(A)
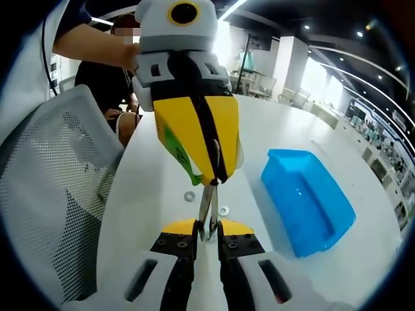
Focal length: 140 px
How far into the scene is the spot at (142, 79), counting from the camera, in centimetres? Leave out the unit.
7.4
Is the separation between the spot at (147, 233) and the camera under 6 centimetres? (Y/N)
N
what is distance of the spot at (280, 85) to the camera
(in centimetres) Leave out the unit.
304.8
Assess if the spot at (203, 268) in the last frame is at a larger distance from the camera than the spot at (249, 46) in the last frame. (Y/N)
N
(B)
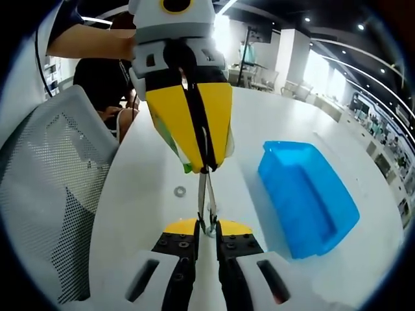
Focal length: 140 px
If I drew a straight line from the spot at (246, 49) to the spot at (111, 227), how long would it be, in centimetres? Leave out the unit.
204.9
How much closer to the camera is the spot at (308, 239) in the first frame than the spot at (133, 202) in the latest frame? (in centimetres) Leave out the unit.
4.5
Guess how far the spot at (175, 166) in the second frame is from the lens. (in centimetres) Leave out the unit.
20.5
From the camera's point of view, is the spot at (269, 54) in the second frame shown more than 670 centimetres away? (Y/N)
N
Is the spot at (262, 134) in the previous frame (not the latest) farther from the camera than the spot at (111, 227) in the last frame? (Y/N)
Y
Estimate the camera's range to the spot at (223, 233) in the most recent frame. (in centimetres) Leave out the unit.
8.5
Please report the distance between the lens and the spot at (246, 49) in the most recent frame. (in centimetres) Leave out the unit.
134.7
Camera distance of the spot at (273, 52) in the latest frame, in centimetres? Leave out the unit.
272.3
